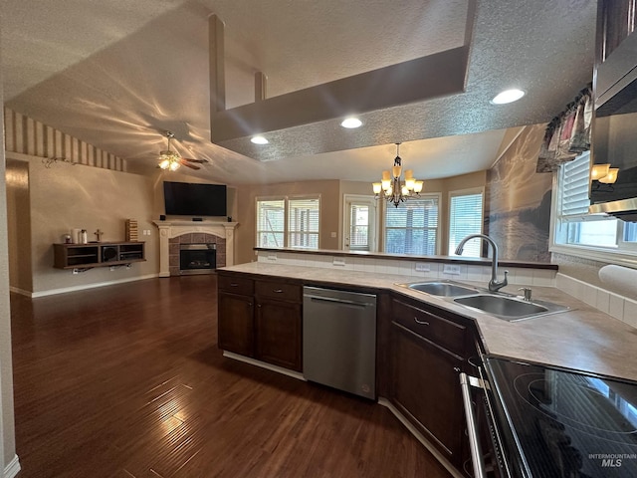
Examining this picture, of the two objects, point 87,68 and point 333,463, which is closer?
point 333,463

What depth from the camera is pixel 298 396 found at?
2.07 m

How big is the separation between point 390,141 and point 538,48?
1.15m

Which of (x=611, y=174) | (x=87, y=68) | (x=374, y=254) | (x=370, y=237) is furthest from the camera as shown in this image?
(x=370, y=237)

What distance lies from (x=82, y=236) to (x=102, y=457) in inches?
205

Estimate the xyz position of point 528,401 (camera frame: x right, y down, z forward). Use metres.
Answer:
(0.57, 0.44, 0.72)

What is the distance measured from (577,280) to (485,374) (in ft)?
4.38

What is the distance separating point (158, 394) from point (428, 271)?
2.40m

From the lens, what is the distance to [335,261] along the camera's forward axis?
9.04ft

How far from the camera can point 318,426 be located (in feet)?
5.76

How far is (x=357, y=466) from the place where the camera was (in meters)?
1.47

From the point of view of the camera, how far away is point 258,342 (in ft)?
7.91

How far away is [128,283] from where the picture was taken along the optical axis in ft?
19.5

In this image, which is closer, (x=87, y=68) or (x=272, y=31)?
(x=272, y=31)

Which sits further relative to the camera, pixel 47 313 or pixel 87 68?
pixel 47 313

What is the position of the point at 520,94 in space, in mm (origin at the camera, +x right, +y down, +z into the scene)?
(1122, -806, 1471)

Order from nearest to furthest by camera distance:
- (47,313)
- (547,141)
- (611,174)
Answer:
(611,174) → (547,141) → (47,313)

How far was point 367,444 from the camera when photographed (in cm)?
161

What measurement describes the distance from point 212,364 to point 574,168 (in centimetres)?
332

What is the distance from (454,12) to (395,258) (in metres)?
1.77

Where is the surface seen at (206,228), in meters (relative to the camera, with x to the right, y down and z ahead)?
(-3.01, -0.28, 7.11)

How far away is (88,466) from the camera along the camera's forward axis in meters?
1.45

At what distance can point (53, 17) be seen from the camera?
91.2 inches
